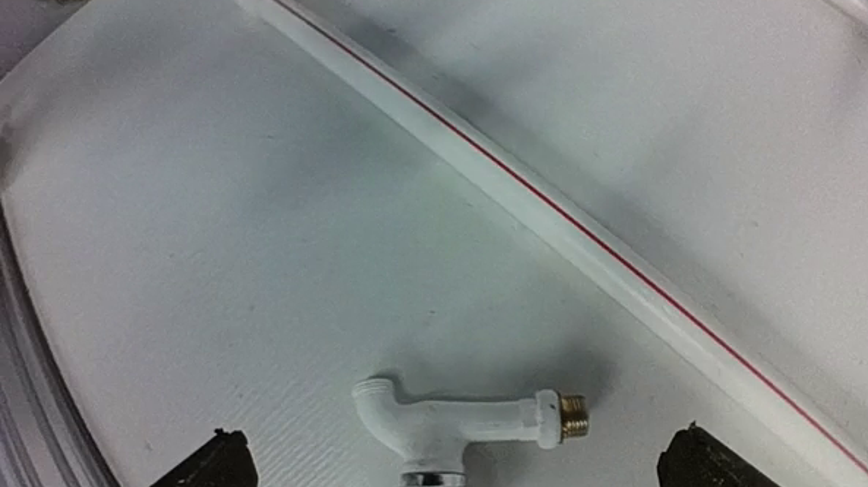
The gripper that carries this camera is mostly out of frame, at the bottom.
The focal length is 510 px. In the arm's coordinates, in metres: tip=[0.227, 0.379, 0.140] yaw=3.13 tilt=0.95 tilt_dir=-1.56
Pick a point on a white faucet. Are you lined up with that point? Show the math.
White faucet: pixel (453, 426)
Where the gripper would land if lowered straight down: (475, 462)
Error right in the image ≈ -0.010 m
Error up in the image ≈ 0.016 m
Image right, in the arm's axes = (cos(yaw), sin(yaw)) = (cos(3.13), sin(3.13)) = (-1.000, 0.012)
Image up, in the arm's axes = (-sin(yaw), cos(yaw)) = (-0.012, -1.000)
Move = error right × image right + error up × image up = -0.010 × (-1.000, 0.012) + 0.016 × (-0.012, -1.000) = (0.010, -0.016) m
Target = tip + move = (0.227, 0.379) + (0.010, -0.016) = (0.237, 0.363) m
Length of the move = √(0.010² + (-0.016)²) = 0.019 m
Lined up (within 0.02 m)? 0.019 < 0.02, so yes
